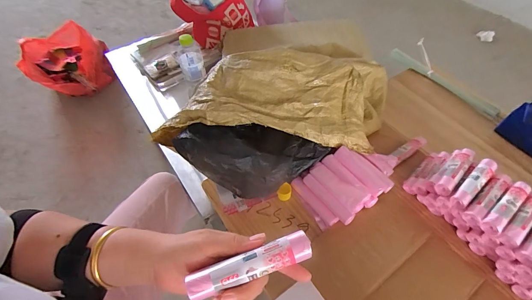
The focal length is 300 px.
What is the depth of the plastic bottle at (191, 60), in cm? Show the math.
Opposite edges: (183, 34), (197, 81)
True size ≈ 12.9 cm
Apparent size = √((197 - 183)² + (81 - 34)²) = 49 px
Depth = focal length × true size / apparent size = 300 × 12.9 / 49 = 79.0 cm
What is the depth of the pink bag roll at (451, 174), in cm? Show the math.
Opposite edges: (468, 148), (437, 194)
True size ≈ 10.6 cm
Apparent size = √((468 - 437)² + (194 - 148)²) = 55 px
Depth = focal length × true size / apparent size = 300 × 10.6 / 55 = 57.8 cm
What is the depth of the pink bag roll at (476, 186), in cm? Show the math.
Opposite edges: (493, 160), (453, 206)
True size ≈ 11.3 cm
Apparent size = √((493 - 453)² + (206 - 160)²) = 61 px
Depth = focal length × true size / apparent size = 300 × 11.3 / 61 = 55.6 cm
